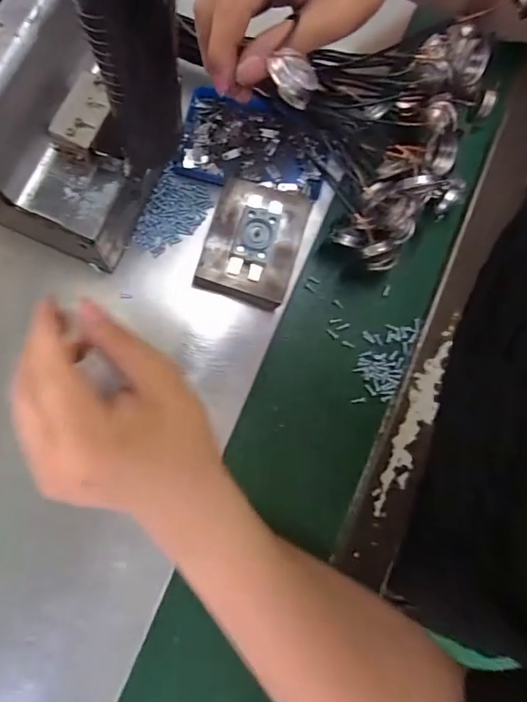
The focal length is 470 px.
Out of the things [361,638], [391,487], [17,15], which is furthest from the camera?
[391,487]

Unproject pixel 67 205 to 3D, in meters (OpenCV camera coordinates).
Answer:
(-0.118, -0.088, 0.253)

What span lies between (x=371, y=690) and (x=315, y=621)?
0.040m

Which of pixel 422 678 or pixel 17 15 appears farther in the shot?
pixel 422 678

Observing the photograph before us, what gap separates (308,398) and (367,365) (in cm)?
5.2

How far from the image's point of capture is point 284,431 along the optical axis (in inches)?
14.80

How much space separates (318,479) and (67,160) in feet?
0.935

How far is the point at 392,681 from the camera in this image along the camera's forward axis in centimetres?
30.9

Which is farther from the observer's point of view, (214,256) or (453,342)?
(453,342)

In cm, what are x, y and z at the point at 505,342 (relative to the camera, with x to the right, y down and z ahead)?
(17.3, -1.5, 39.3)

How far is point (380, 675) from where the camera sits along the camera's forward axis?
306mm

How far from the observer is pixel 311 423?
0.380 metres

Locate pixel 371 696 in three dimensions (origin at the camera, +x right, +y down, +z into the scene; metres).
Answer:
(0.050, 0.175, 0.295)

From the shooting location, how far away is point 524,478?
0.382m

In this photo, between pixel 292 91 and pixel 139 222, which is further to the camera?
pixel 139 222

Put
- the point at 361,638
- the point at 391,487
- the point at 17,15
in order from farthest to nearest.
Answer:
the point at 391,487 > the point at 361,638 > the point at 17,15

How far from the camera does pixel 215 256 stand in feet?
1.052

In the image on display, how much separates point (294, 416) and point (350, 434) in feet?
0.142

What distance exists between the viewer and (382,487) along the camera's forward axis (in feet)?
1.254

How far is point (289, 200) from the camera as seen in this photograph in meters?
0.332

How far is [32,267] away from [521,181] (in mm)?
434

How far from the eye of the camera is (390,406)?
0.388 meters

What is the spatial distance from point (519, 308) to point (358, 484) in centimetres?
17.7
